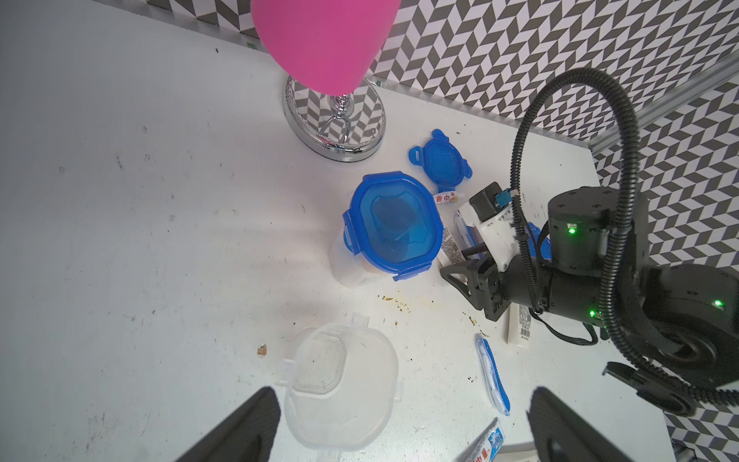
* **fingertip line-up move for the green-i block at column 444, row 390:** Not found.
* **loose lid pixel:** column 440, row 160
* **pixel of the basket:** Not in this picture.
